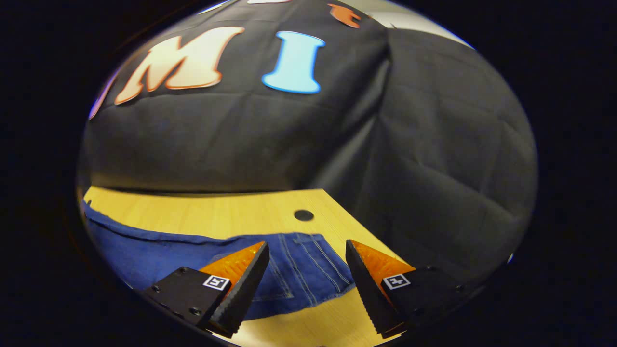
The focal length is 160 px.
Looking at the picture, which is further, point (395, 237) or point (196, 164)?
point (395, 237)

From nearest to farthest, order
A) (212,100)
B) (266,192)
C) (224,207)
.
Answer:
(212,100) → (224,207) → (266,192)

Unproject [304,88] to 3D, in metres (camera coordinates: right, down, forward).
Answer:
(-0.013, -0.281, 0.365)

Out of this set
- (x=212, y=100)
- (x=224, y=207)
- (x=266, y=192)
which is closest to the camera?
(x=212, y=100)

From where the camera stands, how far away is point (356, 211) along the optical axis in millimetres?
781

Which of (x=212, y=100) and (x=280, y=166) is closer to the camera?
(x=212, y=100)

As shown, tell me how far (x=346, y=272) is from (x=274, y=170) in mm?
368

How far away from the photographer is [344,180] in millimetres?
668

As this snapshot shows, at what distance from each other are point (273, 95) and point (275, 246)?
1.294 ft

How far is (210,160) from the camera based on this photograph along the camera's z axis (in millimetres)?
334

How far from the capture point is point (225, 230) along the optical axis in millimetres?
281

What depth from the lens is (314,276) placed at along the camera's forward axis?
0.20 m

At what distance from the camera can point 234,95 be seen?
0.928 ft

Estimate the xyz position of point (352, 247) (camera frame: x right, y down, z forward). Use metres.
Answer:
(0.038, 0.071, 0.120)

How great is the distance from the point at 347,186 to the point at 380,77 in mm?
604

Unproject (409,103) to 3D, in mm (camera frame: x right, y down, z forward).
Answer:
(446, -374, 501)

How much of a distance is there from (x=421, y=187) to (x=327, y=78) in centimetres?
60.9

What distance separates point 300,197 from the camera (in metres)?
0.51

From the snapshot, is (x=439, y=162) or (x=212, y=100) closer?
(x=212, y=100)

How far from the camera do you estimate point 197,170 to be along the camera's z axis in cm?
32.5

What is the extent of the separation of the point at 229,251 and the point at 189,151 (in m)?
0.28

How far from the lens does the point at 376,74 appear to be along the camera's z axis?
475mm

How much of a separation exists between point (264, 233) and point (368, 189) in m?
0.58
